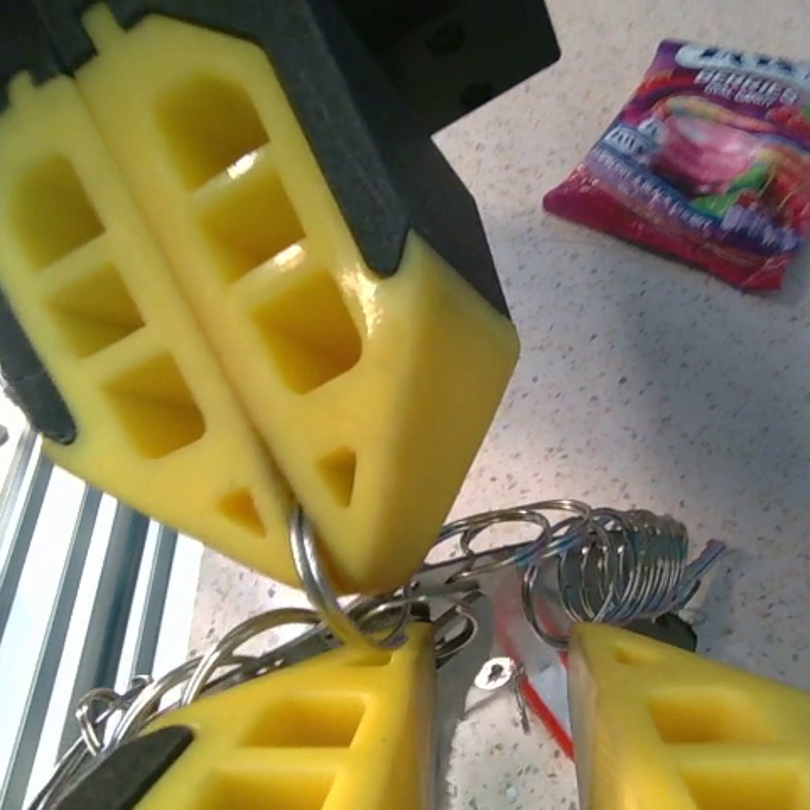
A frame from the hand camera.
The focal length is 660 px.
The axial distance from the jaws to the purple snack packet at (726, 154) is 28.1cm.
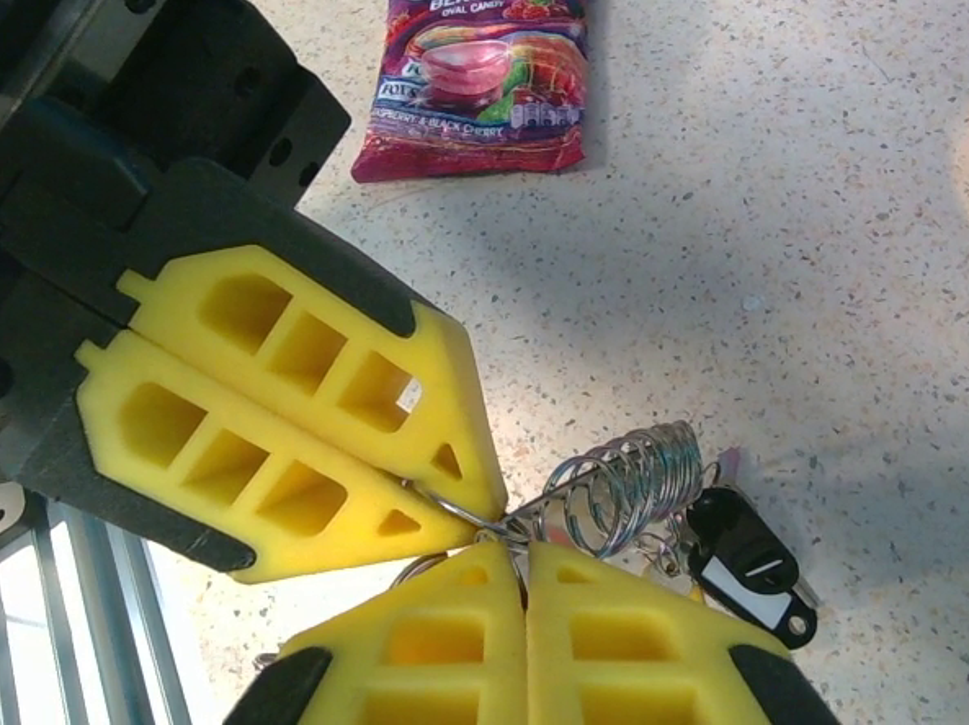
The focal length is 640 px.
The axial distance from the jaws to the black tag at (749, 565) is 10.2cm.
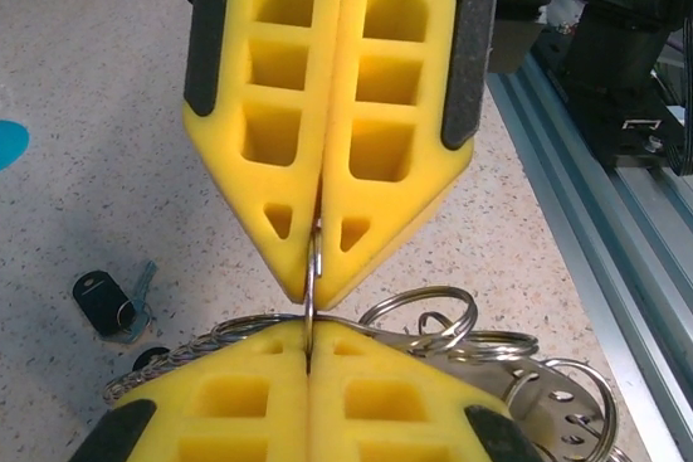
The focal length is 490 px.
The axial distance from the jaws to the black-tagged key at (103, 301) is 13.8cm.
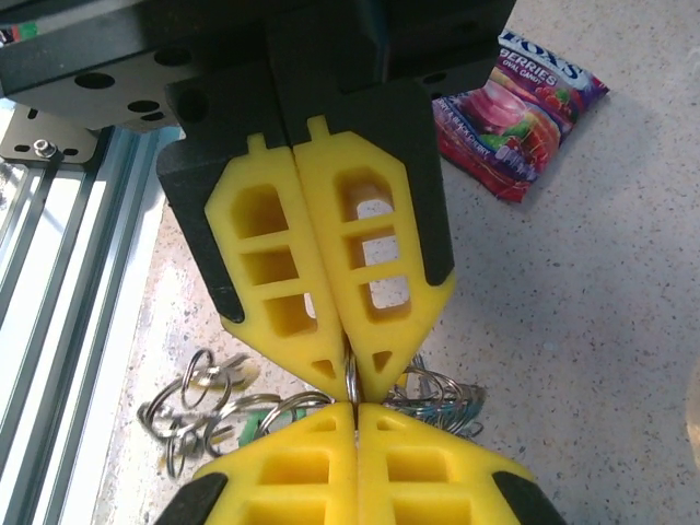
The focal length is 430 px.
The axial distance from the jaws to the candy packet at (514, 109) is 29.0cm.
